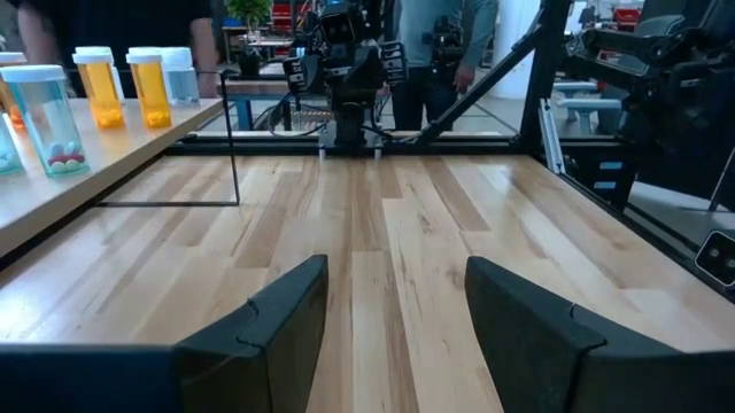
[request] The white cap @ <26, 73> is the target. How far do I shift sideways and vertically to align? Reply in plain English.
[reply] Roughly 7.7 inches left and 2.2 inches up.
[request] Is the white cap @ <26, 73> still farther away than 9 inches along the line the tool tip is pointing? True or false?
[reply] false
